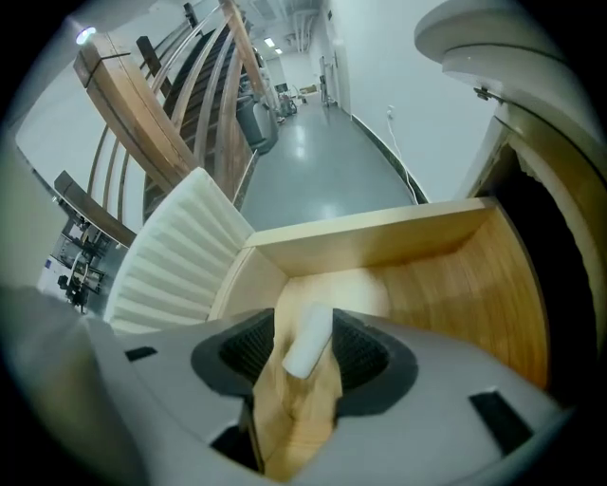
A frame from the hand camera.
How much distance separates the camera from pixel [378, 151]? Estimated at 116.2 cm.
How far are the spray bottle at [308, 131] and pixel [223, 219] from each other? This image doesn't seem to have a spray bottle in it.
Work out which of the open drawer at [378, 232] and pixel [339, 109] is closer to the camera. It's the open drawer at [378, 232].
